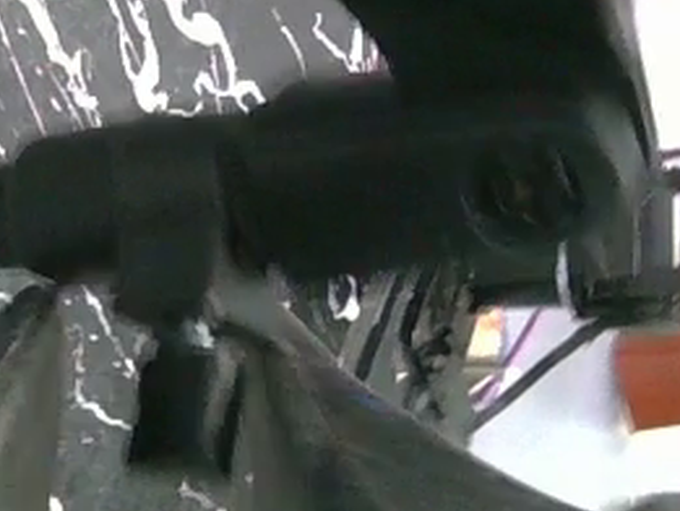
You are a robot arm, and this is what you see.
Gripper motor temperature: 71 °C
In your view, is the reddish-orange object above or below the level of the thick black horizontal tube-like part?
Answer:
It is below the level of the black tube-like part, off to the right.
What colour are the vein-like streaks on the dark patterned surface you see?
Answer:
The streaks are white.
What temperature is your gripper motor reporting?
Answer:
71 °C
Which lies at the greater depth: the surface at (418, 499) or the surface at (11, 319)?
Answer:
surface at (11, 319)
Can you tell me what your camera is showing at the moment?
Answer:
I see a blurry close-up of dark, tube-like equipment in front of a black surface with white veins, with a bright area and a reddish-orange object on the right.
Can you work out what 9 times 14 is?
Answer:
It's 126.
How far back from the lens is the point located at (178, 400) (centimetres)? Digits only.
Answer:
11.3
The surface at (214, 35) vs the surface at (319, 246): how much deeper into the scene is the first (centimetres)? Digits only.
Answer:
28.0
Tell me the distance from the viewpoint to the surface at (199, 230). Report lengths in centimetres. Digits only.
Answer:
11.2
